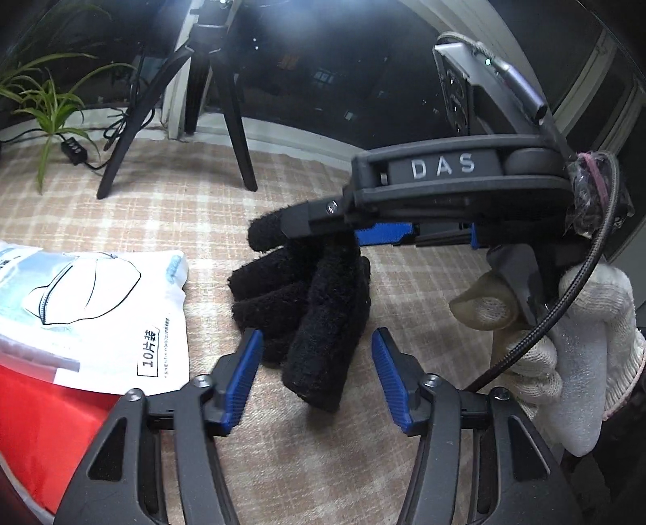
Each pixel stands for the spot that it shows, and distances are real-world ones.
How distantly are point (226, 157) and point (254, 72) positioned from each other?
139mm

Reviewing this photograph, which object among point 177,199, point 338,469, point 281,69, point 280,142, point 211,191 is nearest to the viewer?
point 338,469

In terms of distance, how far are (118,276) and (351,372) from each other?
0.18 meters

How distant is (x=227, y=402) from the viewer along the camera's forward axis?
6.8 centimetres

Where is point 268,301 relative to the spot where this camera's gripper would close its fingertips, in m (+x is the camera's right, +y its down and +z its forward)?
(-0.029, -0.017, 0.011)

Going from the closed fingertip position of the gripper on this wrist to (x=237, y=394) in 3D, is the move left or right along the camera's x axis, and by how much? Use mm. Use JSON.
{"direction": "left", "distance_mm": 29}

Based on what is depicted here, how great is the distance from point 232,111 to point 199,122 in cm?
15.0

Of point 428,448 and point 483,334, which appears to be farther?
point 483,334

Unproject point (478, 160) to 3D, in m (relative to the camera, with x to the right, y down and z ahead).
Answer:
(0.048, -0.033, 0.058)

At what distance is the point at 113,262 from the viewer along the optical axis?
0.12 meters

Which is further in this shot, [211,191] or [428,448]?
[211,191]

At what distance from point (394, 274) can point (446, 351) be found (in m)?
0.11

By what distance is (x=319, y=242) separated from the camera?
131mm

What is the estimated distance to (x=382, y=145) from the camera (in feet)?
1.39

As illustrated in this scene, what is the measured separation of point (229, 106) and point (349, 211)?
0.555 feet

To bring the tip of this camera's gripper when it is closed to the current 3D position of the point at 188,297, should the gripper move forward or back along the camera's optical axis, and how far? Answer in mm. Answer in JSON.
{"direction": "forward", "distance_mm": 32}

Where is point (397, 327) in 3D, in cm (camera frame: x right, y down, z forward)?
(7.8, 5.6, 23.4)

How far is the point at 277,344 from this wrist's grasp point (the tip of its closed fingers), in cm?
3.4

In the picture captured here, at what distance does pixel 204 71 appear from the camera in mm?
164

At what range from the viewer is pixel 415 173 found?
2.70 inches

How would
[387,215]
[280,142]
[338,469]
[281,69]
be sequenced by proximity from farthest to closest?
[280,142] → [281,69] → [338,469] → [387,215]

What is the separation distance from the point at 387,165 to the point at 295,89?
33.3 centimetres

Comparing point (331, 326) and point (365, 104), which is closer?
point (331, 326)

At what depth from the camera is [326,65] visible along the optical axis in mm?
273

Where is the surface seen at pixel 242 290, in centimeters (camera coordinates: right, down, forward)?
(-5.0, 1.3, 15.8)

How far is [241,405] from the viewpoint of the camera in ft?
0.26

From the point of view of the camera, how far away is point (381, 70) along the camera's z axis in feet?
0.95
